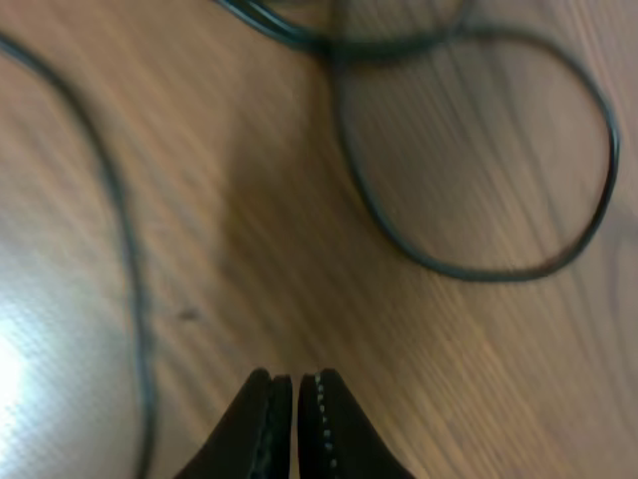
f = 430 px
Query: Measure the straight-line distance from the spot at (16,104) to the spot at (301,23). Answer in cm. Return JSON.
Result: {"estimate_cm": 12.1}
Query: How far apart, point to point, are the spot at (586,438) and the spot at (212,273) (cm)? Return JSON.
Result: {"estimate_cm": 25.9}
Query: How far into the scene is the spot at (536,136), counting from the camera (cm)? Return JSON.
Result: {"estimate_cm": 24.9}
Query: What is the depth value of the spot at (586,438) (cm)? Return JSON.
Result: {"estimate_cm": 27.8}
